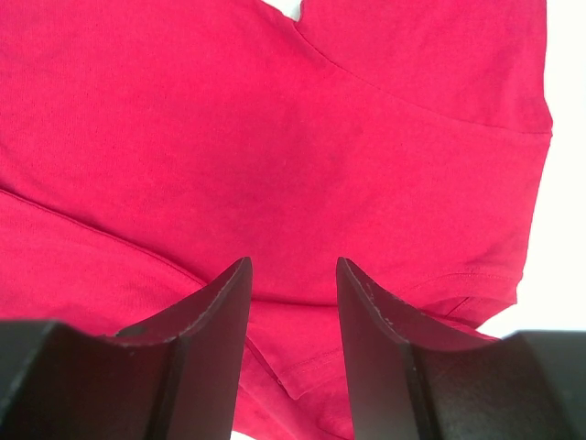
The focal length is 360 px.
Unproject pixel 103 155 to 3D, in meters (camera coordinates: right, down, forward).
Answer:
(-0.150, -0.055, 0.278)

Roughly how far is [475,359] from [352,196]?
0.259m

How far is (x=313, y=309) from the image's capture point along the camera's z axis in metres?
0.304

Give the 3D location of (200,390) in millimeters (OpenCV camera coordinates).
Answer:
(-20, 35, 75)

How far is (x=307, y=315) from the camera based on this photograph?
30.2cm

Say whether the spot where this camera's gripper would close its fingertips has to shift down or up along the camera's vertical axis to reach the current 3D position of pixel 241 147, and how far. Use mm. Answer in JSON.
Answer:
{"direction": "up", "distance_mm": 79}

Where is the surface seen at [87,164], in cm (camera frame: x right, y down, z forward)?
(-16.3, -4.8, 27.9)

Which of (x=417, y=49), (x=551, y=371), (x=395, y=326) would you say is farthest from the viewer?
(x=417, y=49)

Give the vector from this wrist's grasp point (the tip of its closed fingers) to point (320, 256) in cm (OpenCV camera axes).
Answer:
(2.3, 0.9, 15.5)

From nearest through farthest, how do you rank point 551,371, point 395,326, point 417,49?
point 551,371 → point 395,326 → point 417,49

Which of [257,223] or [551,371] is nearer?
[551,371]

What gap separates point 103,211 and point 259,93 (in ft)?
0.517

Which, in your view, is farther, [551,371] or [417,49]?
[417,49]

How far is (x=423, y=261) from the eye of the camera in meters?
0.308

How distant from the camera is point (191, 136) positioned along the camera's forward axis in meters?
0.280

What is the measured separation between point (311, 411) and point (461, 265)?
18.5 cm

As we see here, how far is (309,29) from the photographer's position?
0.264 meters

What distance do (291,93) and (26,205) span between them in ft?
0.747

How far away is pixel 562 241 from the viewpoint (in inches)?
12.12

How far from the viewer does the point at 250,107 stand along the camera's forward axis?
277mm

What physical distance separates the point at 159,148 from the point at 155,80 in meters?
0.051

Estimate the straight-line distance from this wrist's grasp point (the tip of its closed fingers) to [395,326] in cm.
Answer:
7.5

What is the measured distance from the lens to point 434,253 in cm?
30.7

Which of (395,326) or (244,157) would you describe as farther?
(244,157)

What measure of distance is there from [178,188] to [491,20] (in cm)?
27.6

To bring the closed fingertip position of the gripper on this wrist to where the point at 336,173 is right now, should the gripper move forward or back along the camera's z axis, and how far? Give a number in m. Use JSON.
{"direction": "forward", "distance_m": 0.143}

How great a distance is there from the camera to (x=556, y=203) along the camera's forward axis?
302 mm
